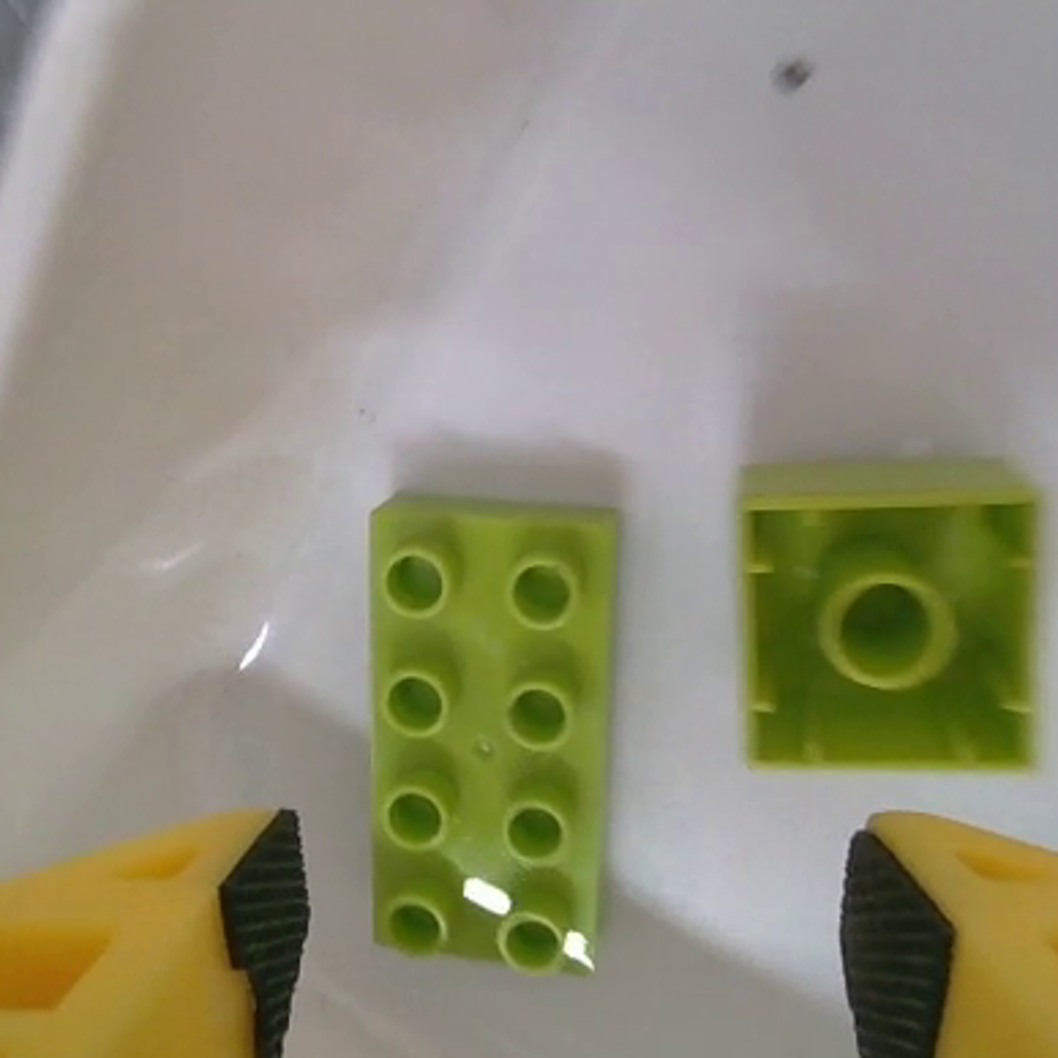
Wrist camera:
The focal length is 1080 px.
The smaller green brick at (x=884, y=565) sits toward which compass direction, west or east, if this photo was taken with the camera level and looking north? -> East.
If you covered the right half of this photo with your hand, would most of the smaller green brick at (x=884, y=565) still be visible? -> No.
